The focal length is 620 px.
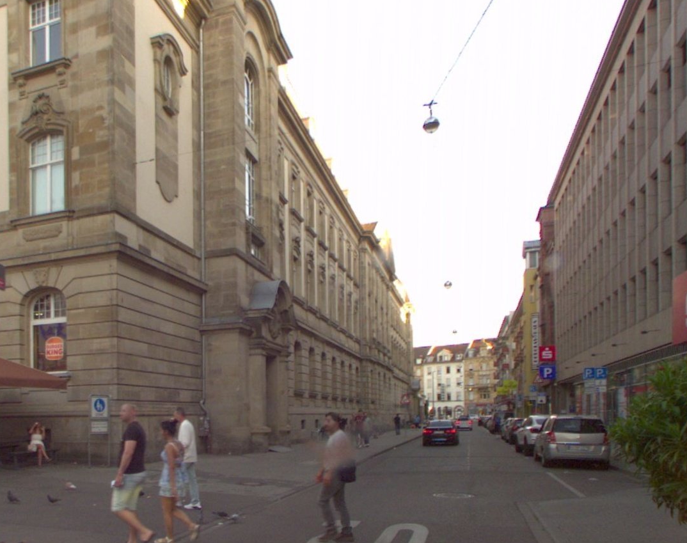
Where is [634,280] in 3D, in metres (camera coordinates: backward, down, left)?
(-33.12, 0.82, -12.55)

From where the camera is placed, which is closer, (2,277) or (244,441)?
(2,277)

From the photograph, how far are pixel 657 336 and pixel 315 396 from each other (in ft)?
55.8

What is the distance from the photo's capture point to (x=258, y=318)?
80.4 feet

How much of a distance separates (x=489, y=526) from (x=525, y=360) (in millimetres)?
75849

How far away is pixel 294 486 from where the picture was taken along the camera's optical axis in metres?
14.2

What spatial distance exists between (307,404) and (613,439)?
3149cm

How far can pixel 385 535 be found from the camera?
8041 millimetres

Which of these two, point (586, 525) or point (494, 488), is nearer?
point (586, 525)

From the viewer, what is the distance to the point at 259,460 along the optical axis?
20.0m

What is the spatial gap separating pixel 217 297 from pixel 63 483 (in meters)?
12.1

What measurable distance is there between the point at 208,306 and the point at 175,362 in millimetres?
3447

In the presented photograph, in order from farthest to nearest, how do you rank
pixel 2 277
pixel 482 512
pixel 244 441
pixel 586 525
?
pixel 244 441
pixel 482 512
pixel 586 525
pixel 2 277

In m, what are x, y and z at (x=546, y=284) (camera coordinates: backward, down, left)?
(-65.11, 1.77, -17.62)

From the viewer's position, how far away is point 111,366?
56.4 feet

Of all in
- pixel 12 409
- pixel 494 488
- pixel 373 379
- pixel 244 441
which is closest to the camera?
pixel 494 488

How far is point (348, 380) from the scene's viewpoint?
49010 millimetres

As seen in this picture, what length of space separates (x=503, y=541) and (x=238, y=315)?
17012 millimetres

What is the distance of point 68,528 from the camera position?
7.50 metres

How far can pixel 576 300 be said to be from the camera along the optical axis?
164 ft

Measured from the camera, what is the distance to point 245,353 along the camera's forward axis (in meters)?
23.9

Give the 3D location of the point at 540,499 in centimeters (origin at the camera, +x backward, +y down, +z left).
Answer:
(-1214, 417, -353)
